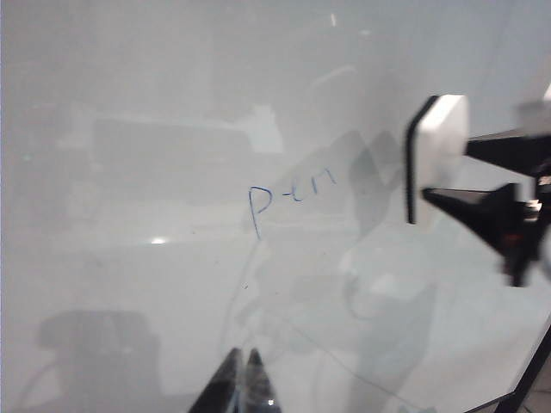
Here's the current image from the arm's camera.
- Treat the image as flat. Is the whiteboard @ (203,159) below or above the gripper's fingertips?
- above
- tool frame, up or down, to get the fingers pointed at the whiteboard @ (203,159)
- down
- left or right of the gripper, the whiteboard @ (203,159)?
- left
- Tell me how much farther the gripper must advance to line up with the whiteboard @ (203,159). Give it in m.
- 0.233 m
